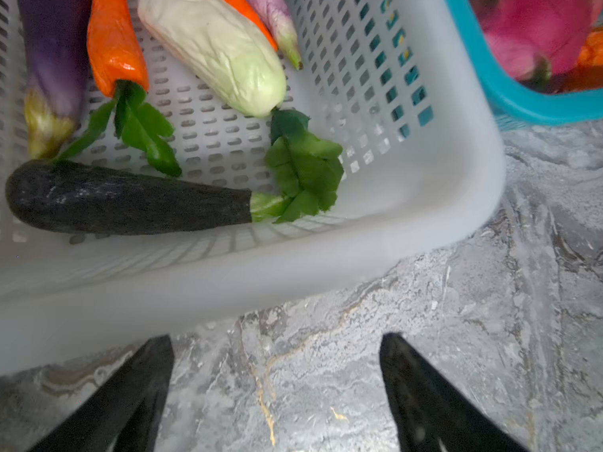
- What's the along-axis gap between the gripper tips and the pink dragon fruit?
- 0.122 m
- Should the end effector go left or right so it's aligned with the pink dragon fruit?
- Right
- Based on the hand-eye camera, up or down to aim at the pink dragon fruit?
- Up
